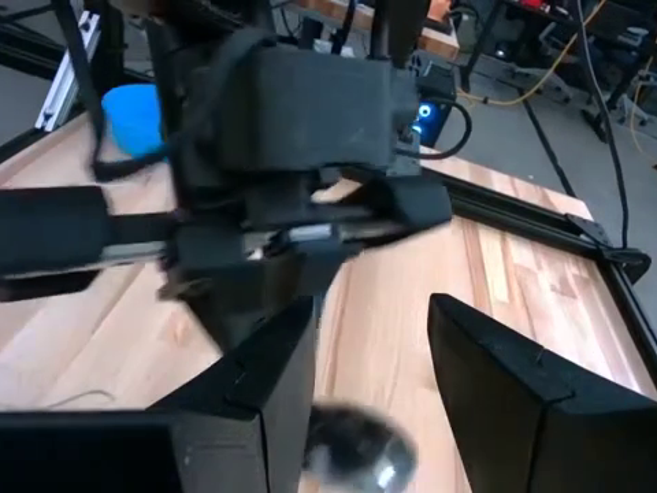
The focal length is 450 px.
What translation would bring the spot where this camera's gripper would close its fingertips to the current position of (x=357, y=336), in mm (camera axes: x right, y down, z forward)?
(14, 65, 304)

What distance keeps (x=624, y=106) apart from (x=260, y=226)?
5.47 m

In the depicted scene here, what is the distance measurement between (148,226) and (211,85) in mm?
52

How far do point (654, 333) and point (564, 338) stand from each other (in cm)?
12.8

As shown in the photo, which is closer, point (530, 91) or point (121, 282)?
point (121, 282)

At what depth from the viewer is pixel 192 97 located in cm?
15.4

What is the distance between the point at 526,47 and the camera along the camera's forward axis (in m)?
4.31

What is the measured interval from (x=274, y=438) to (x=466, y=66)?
4.87 meters

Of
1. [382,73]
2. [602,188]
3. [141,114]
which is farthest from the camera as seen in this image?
[602,188]

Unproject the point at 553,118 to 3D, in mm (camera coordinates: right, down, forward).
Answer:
(2127, -1209, 4130)

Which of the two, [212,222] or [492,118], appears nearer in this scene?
[212,222]

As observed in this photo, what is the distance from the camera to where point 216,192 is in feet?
0.51

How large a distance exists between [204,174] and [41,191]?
47 millimetres

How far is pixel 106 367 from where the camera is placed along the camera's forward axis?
1.080 feet

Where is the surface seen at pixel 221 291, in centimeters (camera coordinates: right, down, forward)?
(-3.7, 1.5, 15.6)

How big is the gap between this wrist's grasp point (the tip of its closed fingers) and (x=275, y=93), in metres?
0.07

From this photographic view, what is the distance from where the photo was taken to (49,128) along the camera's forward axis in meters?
0.52

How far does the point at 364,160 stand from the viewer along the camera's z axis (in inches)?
5.19

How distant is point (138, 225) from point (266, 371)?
0.10 metres

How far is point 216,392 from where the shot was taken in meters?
0.06

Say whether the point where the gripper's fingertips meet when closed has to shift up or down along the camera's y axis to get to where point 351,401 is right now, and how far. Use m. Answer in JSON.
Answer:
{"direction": "down", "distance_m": 0.108}

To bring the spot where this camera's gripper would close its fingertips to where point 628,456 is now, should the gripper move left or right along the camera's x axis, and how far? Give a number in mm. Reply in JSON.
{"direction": "right", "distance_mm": 16}

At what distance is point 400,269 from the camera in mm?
501

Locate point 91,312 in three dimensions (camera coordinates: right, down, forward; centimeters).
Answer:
(-18.9, 5.3, 35.8)

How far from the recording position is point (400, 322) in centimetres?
44.1

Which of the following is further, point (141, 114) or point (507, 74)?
point (507, 74)

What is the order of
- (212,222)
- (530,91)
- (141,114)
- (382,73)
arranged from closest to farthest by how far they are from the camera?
(382,73)
(212,222)
(141,114)
(530,91)
